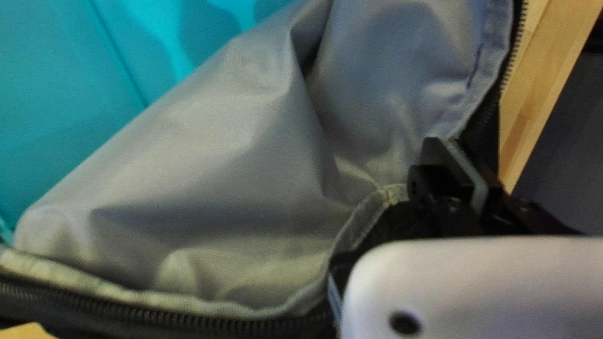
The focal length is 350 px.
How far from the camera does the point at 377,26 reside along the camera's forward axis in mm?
160

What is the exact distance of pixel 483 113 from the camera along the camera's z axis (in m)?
0.150

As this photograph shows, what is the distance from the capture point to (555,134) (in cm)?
47.4

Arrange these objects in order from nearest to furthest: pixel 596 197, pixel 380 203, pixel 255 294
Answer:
pixel 255 294, pixel 380 203, pixel 596 197

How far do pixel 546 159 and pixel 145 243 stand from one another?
0.518 metres

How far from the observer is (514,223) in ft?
0.372

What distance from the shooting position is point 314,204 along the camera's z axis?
16.6cm

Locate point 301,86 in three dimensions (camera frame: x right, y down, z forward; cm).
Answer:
(0.0, -3.8, 16.1)

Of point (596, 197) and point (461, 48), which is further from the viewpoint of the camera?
point (596, 197)

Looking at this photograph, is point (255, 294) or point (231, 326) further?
point (255, 294)

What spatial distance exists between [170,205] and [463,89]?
13.6cm

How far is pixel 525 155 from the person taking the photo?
401mm

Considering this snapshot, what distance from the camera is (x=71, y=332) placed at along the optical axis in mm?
123

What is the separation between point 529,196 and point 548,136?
86 millimetres

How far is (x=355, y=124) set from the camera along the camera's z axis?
182 millimetres

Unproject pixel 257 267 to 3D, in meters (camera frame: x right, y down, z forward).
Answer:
(-0.019, 0.042, 0.153)

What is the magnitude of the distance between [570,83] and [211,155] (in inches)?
20.68

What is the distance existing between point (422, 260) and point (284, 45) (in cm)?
11.7

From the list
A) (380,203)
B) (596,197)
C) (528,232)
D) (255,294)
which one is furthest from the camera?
(596,197)

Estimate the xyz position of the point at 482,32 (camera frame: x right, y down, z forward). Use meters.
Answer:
(0.078, -0.059, 0.150)

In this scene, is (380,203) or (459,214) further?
(380,203)

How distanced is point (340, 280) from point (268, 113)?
8.4 centimetres

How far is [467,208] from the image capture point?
0.122m
